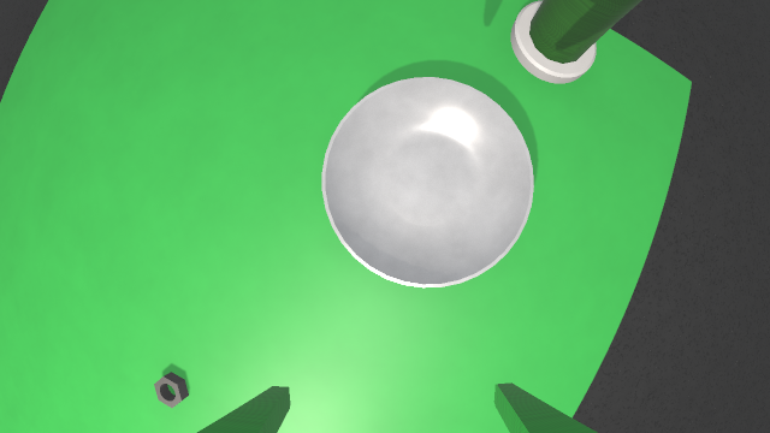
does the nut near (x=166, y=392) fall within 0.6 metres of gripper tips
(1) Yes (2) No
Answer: (1) Yes
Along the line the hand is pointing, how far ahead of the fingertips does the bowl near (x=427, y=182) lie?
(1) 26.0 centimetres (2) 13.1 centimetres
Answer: (1) 26.0 centimetres
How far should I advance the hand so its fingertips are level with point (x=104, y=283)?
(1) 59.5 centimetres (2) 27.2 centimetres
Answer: (2) 27.2 centimetres
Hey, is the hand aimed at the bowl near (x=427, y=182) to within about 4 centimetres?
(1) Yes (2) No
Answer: (2) No
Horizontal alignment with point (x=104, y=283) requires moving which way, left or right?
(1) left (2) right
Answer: (1) left
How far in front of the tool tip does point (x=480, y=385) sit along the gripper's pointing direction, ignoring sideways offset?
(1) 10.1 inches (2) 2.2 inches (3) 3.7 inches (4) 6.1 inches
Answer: (1) 10.1 inches
